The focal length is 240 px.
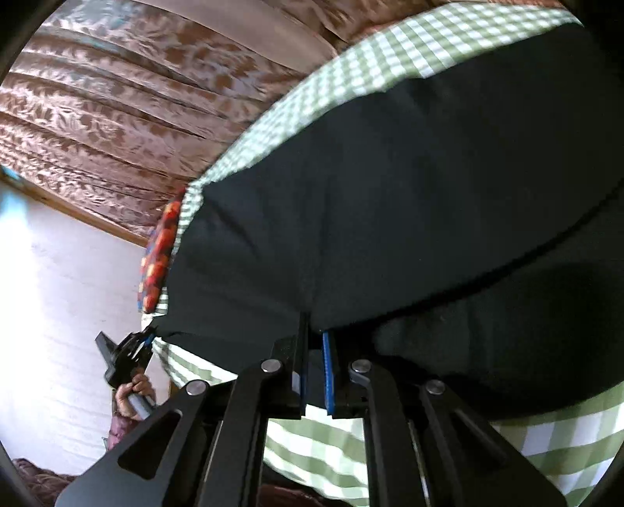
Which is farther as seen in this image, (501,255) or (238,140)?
(238,140)

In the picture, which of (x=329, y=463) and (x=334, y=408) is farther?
(x=329, y=463)

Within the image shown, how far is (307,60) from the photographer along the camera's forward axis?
329 mm

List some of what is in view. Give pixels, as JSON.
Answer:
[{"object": "white wall", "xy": [59, 293]}, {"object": "pants", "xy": [390, 187]}]

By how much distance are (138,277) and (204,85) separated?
1784mm

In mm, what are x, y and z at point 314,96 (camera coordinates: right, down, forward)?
(6, -248, 303)

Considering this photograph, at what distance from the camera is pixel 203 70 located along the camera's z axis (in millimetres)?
316

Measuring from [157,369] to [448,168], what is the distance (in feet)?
7.131

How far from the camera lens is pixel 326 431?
0.435 ft

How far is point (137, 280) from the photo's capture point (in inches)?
62.10

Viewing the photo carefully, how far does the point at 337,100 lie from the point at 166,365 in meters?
0.590

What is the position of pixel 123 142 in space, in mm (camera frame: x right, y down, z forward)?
(-522, -328, 455)

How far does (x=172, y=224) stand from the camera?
672 mm

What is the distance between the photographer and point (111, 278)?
1.412 meters

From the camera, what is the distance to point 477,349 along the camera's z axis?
0.091 m

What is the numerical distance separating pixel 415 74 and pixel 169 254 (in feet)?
2.469

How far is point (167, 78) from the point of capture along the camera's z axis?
0.995ft

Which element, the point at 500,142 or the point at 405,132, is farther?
the point at 405,132
